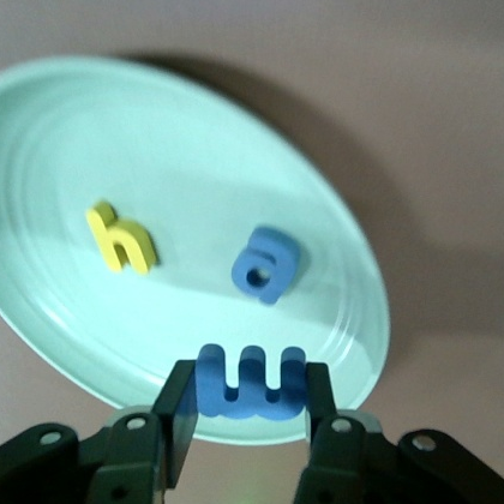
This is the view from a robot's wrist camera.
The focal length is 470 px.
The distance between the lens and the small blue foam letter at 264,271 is 19.7 cm.
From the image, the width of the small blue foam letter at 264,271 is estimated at 2.3 cm.
